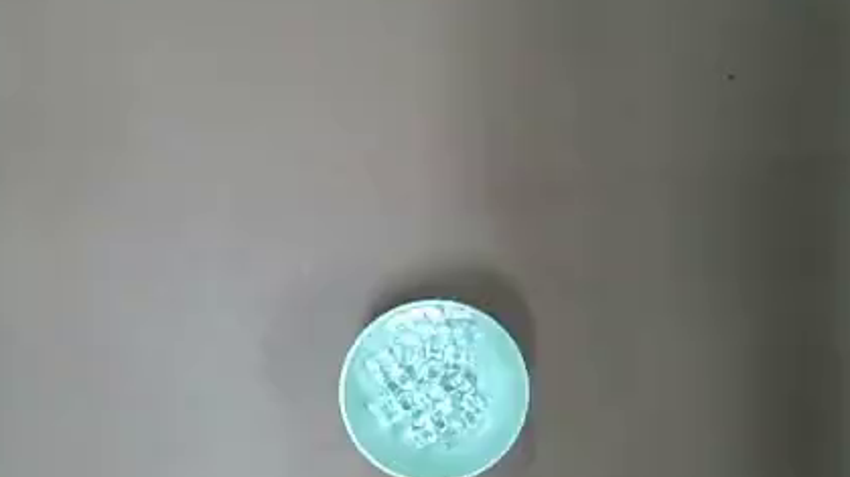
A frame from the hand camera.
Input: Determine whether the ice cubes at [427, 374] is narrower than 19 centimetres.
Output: Yes.
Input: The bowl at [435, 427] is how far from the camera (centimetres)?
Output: 59.8 centimetres.
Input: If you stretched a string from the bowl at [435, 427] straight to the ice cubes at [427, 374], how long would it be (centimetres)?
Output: 4.1 centimetres.
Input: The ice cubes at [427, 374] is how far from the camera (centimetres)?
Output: 59.4 centimetres.
